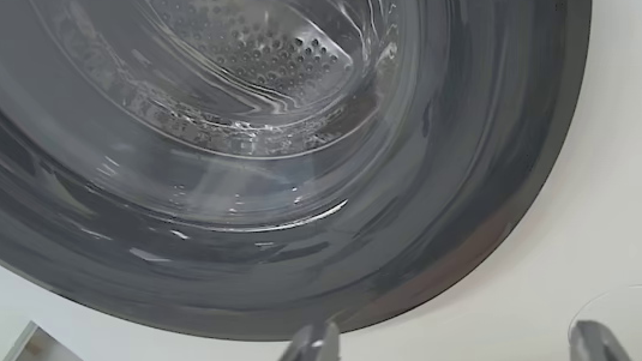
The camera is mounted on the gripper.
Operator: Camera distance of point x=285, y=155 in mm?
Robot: The estimated depth of point x=285, y=155 from the camera is 489 mm.
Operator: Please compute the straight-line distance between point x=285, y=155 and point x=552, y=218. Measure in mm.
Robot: Going straight from point x=285, y=155 to point x=552, y=218 covers 211 mm.
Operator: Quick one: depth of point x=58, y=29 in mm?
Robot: As far as I can tell, point x=58, y=29 is 482 mm from the camera.
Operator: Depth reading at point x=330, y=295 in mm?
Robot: The distance between the camera and point x=330, y=295 comes out to 472 mm.
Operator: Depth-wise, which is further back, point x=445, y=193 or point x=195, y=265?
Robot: Of the pair point x=445, y=193 and point x=195, y=265, the one farther out is point x=195, y=265.
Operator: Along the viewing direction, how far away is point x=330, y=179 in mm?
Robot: The depth of point x=330, y=179 is 468 mm.
